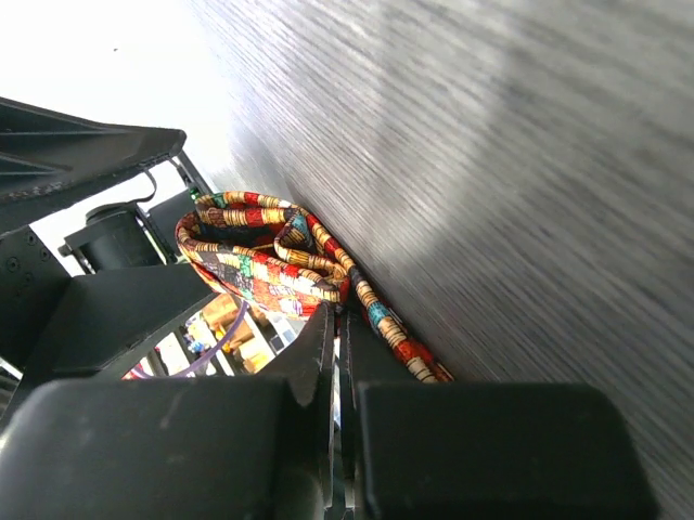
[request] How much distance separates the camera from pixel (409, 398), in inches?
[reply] 1.5
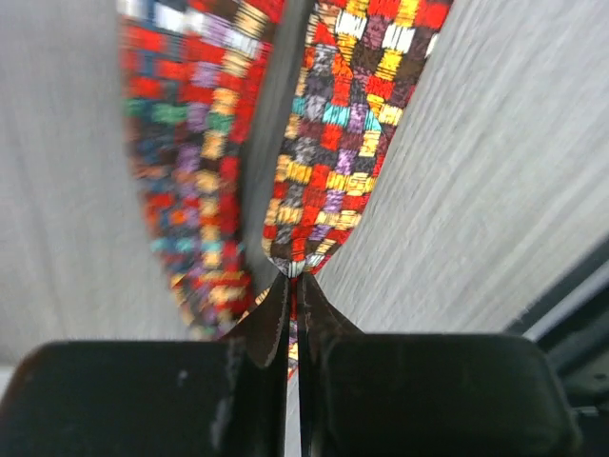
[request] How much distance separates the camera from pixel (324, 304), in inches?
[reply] 4.2
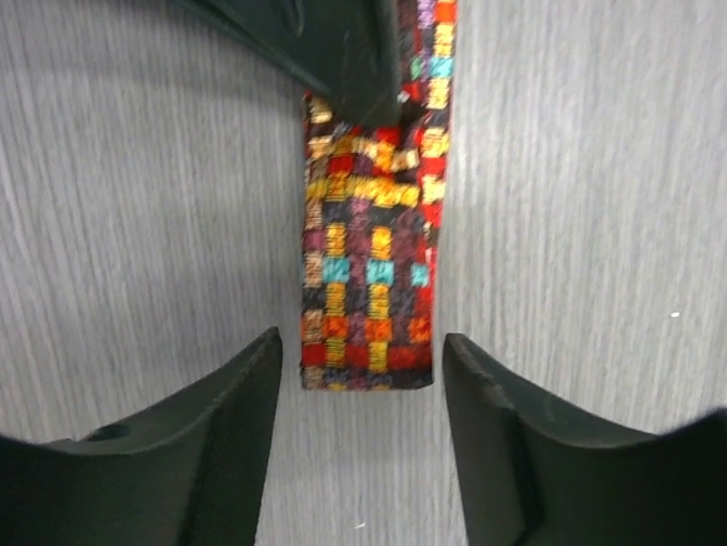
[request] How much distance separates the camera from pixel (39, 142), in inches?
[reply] 5.9
